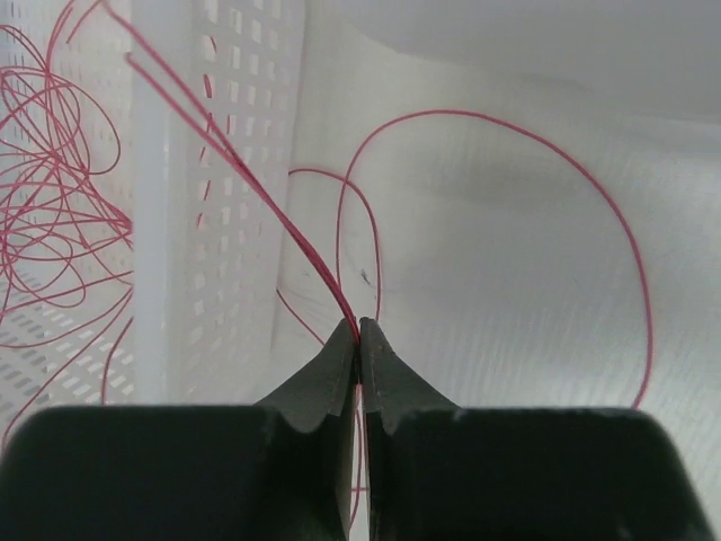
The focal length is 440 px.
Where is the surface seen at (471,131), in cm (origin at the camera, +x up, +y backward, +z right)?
(5.6, -16.8, 4.1)

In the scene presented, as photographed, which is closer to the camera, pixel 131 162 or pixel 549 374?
pixel 549 374

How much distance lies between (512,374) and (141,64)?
0.164 m

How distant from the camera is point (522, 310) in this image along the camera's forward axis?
0.569 ft

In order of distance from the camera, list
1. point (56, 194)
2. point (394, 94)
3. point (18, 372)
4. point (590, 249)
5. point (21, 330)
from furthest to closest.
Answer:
point (56, 194) > point (21, 330) > point (18, 372) > point (394, 94) > point (590, 249)

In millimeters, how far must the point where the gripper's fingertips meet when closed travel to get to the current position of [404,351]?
61

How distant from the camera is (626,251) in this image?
0.497ft

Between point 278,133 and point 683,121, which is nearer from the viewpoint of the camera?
point 683,121

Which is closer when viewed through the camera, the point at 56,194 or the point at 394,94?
the point at 394,94

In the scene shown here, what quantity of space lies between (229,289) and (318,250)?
0.057 m

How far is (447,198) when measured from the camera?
17.9cm

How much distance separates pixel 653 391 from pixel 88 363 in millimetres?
280

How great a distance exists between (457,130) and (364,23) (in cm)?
6.0

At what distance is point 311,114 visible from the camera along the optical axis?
0.657 ft

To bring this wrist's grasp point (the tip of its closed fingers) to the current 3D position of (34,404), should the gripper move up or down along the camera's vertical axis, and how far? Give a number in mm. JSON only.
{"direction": "down", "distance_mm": 47}

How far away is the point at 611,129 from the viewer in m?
0.146

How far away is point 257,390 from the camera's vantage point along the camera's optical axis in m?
0.240

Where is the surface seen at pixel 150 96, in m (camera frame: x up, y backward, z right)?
(0.043, -0.104, -0.050)

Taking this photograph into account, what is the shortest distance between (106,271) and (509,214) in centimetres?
27.2

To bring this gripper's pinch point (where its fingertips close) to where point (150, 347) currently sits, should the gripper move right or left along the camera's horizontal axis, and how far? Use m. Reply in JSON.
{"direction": "left", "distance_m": 0.059}

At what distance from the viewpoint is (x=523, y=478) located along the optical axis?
0.030m

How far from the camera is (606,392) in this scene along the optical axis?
0.164 m

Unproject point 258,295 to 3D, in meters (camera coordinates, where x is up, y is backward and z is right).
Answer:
(-0.008, -0.205, -0.048)

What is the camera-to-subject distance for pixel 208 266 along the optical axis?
0.148 m

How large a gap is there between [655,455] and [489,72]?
0.158 meters

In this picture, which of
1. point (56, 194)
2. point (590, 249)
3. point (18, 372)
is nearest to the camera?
point (590, 249)

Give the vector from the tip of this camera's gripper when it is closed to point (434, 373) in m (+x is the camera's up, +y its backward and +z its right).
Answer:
(-0.026, -0.049, 0.034)
